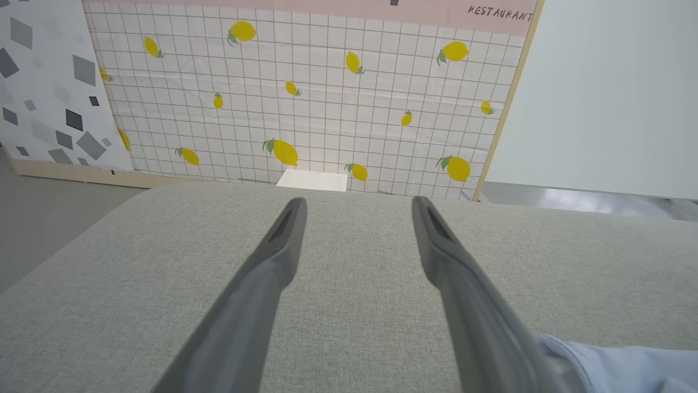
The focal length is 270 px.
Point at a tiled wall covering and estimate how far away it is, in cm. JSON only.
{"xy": [338, 121], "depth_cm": 85.1}
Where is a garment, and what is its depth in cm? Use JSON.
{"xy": [631, 369], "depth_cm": 18.9}
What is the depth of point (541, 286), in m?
0.258
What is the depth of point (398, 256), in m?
0.283
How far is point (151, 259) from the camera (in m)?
0.265
